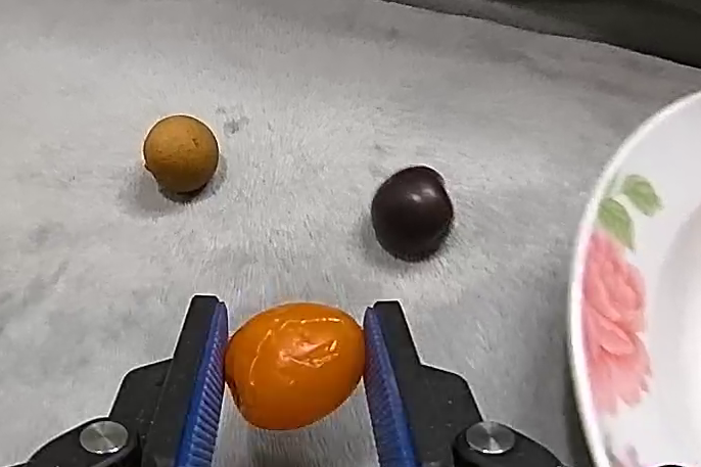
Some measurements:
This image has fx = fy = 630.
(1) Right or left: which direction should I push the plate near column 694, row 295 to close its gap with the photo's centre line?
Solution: Left
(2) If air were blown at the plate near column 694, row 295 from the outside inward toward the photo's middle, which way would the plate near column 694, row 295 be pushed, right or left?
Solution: Left
